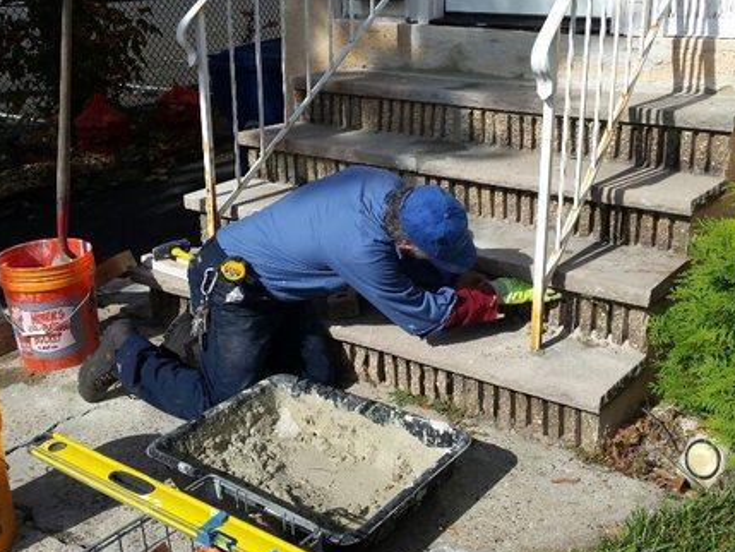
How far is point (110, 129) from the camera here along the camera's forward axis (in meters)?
8.21

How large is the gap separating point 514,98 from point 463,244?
1.43 m

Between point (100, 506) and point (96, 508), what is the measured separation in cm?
1

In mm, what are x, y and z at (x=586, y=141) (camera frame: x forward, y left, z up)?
(4495, -1056, 647)

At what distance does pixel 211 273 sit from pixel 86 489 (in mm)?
993

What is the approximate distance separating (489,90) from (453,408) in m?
1.86

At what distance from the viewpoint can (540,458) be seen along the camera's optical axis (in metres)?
3.60

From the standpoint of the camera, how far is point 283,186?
5112mm

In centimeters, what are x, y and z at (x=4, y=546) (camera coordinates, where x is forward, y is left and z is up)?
(322, 123, -91)

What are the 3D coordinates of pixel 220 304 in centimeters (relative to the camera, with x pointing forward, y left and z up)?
(393, 61, -12)

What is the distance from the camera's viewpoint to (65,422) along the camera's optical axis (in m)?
4.06

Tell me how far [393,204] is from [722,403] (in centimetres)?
135

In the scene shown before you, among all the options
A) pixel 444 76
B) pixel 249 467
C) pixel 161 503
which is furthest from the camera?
pixel 444 76

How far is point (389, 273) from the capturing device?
11.8 feet

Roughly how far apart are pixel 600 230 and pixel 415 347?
101 cm

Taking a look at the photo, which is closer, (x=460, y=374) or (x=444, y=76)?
(x=460, y=374)

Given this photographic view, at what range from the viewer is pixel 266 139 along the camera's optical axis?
5.07m

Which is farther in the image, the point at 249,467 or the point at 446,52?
the point at 446,52

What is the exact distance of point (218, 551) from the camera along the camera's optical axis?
262cm

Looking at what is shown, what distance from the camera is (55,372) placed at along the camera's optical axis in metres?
4.48

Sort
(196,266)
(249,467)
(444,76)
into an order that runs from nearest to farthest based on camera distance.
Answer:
(249,467)
(196,266)
(444,76)

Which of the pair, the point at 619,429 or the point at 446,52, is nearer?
the point at 619,429

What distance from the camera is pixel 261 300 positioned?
3.93 metres
